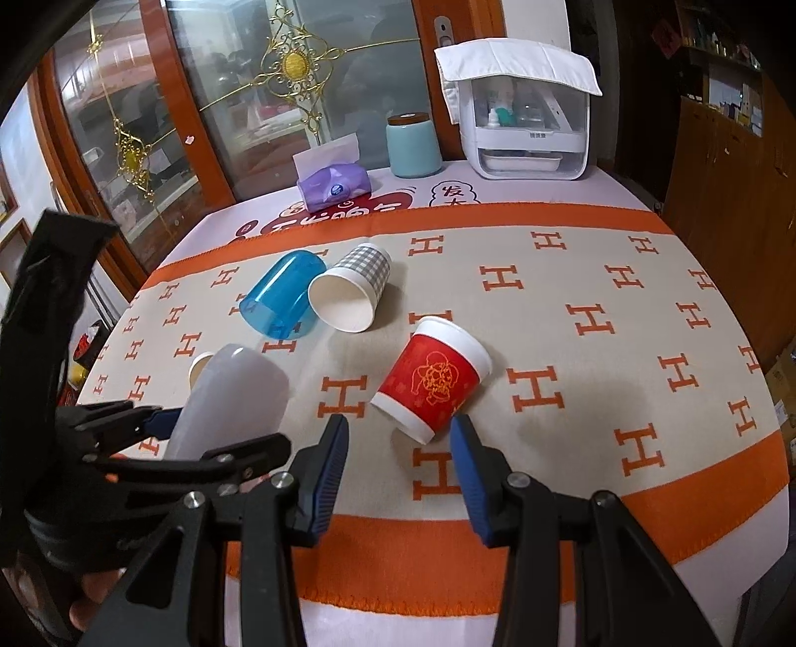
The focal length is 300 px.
1. Which is smaller in the real world: the red paper cup or the teal jar?
the red paper cup
2. Toward the red paper cup in the image: is the teal jar moved up or down?
down
3. In the image, to move the red paper cup to the purple tissue pack, is the direction down or up?
up
4. Suppose the red paper cup doesn't move. Would the purple tissue pack have to travel farther from the camera or closer to the camera to reach it?
closer
5. Which way does the red paper cup need to move relative to the camera to reach the teal jar, farther or closer?
farther
